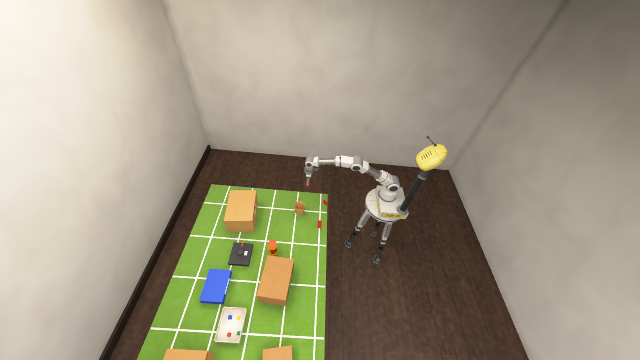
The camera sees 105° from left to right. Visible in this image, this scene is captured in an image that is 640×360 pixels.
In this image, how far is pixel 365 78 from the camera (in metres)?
2.645

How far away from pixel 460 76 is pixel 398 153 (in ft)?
3.804

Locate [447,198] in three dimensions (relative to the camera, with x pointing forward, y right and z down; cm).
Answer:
(326.8, 167.4, 24.3)

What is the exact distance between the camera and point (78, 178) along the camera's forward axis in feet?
5.030

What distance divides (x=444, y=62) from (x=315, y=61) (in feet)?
4.243

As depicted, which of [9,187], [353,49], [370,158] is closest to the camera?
[9,187]

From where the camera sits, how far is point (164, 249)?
8.148 feet

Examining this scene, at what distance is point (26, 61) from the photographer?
1.208 m

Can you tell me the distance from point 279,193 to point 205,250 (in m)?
0.721

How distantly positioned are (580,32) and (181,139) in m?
3.690

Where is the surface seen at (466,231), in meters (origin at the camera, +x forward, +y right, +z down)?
(2.953, 1.738, 0.611)

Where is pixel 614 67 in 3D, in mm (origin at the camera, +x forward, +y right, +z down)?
(1705, 2017, -771)

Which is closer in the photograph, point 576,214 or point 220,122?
point 576,214

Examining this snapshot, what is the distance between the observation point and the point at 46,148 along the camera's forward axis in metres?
1.333

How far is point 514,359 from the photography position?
2131mm

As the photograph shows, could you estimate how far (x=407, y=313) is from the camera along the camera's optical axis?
7.533 feet

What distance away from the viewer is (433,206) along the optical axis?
315.8 centimetres

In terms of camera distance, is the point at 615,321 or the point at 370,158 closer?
the point at 615,321

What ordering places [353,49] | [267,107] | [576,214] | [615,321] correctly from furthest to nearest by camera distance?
[267,107] > [353,49] > [576,214] > [615,321]

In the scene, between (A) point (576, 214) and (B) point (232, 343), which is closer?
(B) point (232, 343)

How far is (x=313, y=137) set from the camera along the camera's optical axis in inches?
128.57

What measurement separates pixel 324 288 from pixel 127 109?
77.32 inches

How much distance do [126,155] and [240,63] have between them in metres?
1.382
